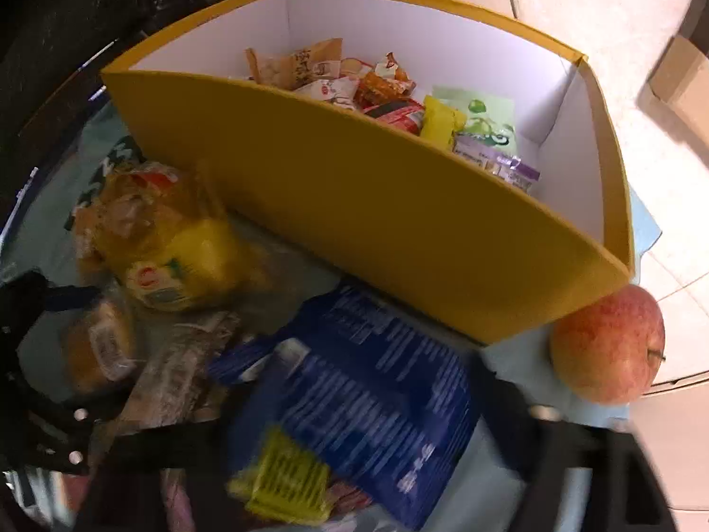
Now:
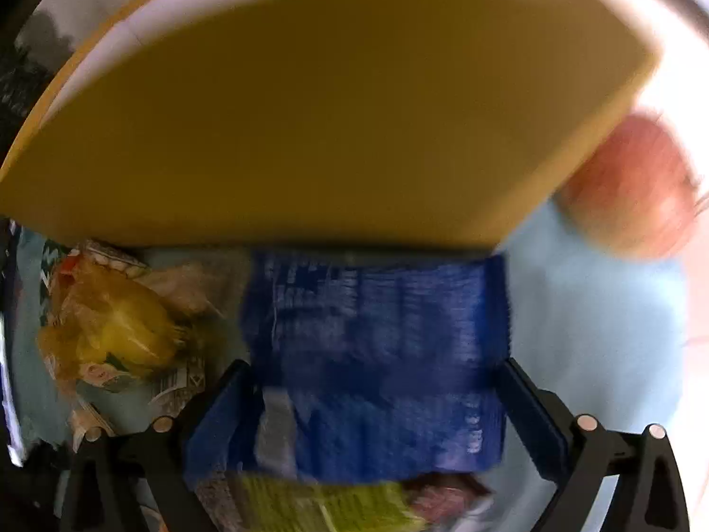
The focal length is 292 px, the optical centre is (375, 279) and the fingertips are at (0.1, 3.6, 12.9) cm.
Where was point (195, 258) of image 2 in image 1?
[262, 241]
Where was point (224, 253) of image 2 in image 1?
[286, 250]
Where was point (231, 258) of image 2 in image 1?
[293, 258]
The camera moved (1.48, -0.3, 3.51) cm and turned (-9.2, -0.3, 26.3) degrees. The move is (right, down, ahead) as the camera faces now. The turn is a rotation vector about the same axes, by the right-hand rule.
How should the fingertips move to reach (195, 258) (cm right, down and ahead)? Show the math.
Same point in image 1: (262, 241)
Lens distortion: too large to triangulate
Depth ≈ 13.7 cm
Right of the camera ≈ -9.9 cm
Down from the camera ≈ -1.1 cm
Offset = (right, down, depth) - fingertips = (-9.9, -1.1, 13.7) - (0.1, 3.6, 12.9) = (-10.0, -4.7, 0.8) cm
Between the fingers? no
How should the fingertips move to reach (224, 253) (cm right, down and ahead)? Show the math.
Same point in image 1: (286, 250)
Lens distortion: too large to triangulate
Depth ≈ 13.7 cm
Right of the camera ≈ -7.9 cm
Down from the camera ≈ -1.3 cm
Offset = (right, down, depth) - fingertips = (-7.9, -1.3, 13.7) - (0.1, 3.6, 12.9) = (-8.0, -4.9, 0.8) cm
Between the fingers? no
